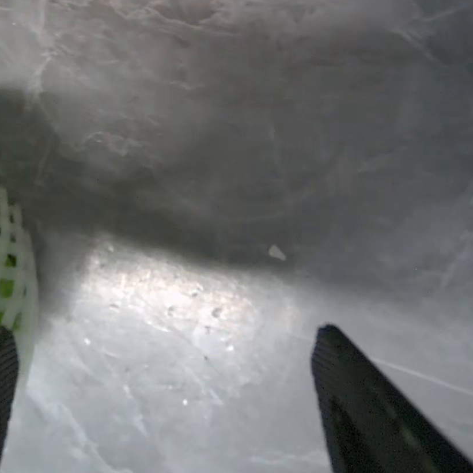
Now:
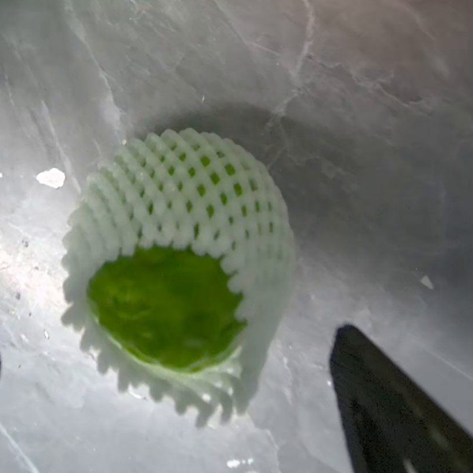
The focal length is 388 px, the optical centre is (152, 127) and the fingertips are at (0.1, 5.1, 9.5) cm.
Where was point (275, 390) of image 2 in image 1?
[123, 425]
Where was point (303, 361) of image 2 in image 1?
[147, 385]
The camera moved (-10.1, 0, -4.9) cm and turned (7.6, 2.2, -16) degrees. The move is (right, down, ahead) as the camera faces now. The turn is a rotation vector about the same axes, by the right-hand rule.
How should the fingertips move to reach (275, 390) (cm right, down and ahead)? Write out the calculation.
Same point in image 1: (123, 425)
Lens distortion: small
Corrected for the turn = (123, 425) rotated by (-7.6, -2.2, 16) degrees = (4, 494)
Shift in x = 4 − 275 = -271 px
Pixels from centre = 4 − 152 = -148 px
Depth = (focal length × move right − pixels from centre × move ahead) / shift = (388 × (-10.1) − (-148) × (-4.9)) / (-271) = (-3918.8 − 725.2) / (-271) = -4644 / (-271) = 17.1 cm
Right of the camera ≈ 5.4 cm
Down from the camera ≈ 10.8 cm
From the fingertips = (right, down, depth) − fingertips = (5.4, 10.8, 17.1) − (0.1, 5.1, 9.5) = (5.3, 5.7, 7.6) cm
Would the fingertips close on that exact spot? no
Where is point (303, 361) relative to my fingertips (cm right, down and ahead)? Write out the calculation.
Same point in image 1: (147, 385)
Lens distortion: small
Corrected for the turn = (147, 385) rotated by (-7.6, -2.2, 16) degrees = (44, 453)
Shift in x = 44 − 303 = -259 px
Pixels from centre = 44 − 152 = -108 px
Depth = (focal length × move right − pixels from centre × move ahead) / shift = (388 × (-10.1) − (-108) × (-4.9)) / (-259) = (-3918.8 − 529.2) / (-259) = -4448 / (-259) = 17.2 cm
Right of the camera ≈ 6.6 cm
Down from the camera ≈ 9.7 cm
From the fingertips = (right, down, depth) − fingertips = (6.6, 9.7, 17.2) − (0.1, 5.1, 9.5) = (6.5, 4.6, 7.7) cm
Would the fingertips close on that exact spot? no
